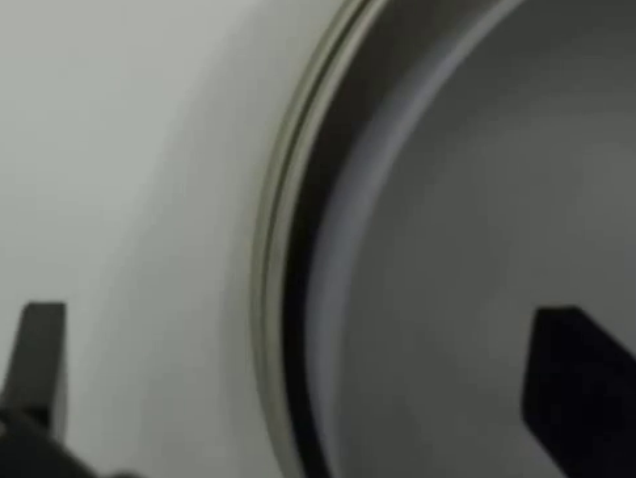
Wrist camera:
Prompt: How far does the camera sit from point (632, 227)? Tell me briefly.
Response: 279 millimetres or so.

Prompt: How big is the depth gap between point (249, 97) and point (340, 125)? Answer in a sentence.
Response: The gap is 34 millimetres.

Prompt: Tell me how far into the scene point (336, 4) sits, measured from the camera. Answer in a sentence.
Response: It's 247 millimetres away.

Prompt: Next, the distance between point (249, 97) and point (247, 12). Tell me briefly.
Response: About 21 millimetres apart.

